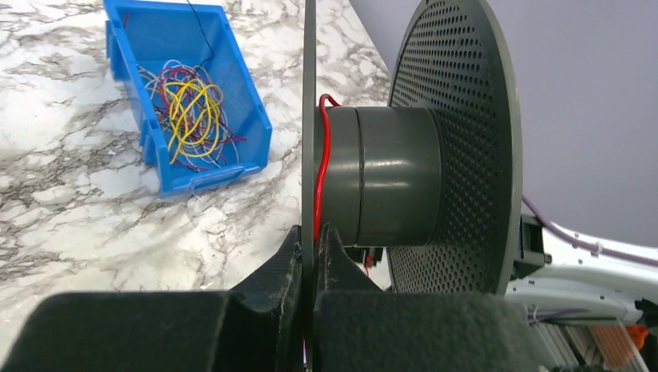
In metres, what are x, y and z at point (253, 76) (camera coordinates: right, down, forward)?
(-0.146, -0.210, 0.620)

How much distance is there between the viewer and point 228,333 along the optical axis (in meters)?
0.035

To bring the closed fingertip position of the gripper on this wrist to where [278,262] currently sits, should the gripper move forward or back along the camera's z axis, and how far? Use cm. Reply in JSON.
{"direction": "back", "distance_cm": 5.1}

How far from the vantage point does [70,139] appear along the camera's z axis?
1.424ft

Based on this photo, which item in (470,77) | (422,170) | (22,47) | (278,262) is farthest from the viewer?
(22,47)

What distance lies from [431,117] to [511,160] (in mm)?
64

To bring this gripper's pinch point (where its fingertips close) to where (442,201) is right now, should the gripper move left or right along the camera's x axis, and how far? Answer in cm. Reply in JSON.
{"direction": "right", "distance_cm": 5.6}

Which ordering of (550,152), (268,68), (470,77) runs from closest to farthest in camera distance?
1. (470,77)
2. (268,68)
3. (550,152)

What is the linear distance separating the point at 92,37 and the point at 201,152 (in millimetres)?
227

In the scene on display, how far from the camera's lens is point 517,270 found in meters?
0.401

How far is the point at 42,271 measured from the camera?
0.379 m

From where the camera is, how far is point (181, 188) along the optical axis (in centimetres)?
44.1

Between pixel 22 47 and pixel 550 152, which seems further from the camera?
pixel 550 152

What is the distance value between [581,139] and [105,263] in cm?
83.0

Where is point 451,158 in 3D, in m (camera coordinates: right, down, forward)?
(0.050, -0.013, 0.141)

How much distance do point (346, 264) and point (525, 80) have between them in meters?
0.747

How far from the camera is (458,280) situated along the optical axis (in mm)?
132

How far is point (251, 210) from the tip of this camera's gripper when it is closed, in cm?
40.6

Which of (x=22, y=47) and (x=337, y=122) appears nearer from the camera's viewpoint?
(x=337, y=122)

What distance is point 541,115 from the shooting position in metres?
0.686

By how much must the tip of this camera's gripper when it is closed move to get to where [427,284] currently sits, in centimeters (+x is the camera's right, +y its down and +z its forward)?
(5.2, 2.6, 1.0)

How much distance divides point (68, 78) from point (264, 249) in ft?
1.186

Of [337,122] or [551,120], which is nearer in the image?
[337,122]

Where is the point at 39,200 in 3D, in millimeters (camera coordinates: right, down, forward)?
(-350, 13, 398)

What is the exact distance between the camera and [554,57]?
63.3 centimetres

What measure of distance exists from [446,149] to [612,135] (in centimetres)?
67.0

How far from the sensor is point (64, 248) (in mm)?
396
